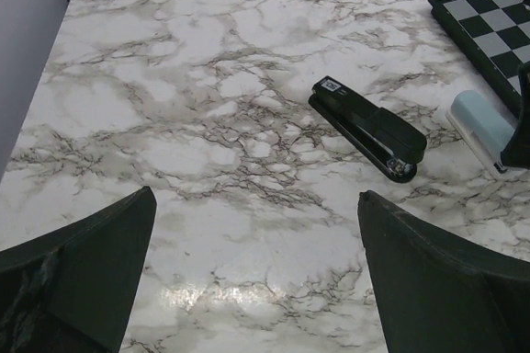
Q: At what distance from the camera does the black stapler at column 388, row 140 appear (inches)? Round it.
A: approximately 15 in
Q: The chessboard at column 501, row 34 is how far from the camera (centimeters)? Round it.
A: approximately 48 cm
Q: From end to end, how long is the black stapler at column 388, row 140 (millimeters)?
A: approximately 144 mm
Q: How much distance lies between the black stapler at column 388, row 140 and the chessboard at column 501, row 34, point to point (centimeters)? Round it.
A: approximately 26 cm
